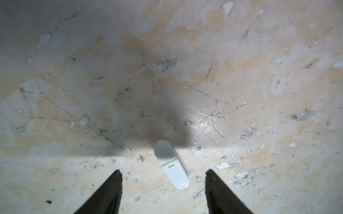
The lateral move that lines the hand up with the white drive seen at 171,165 is 0.003 m right.
The axial distance from the jaws to the white drive seen at 171,165 is 0.014 m.
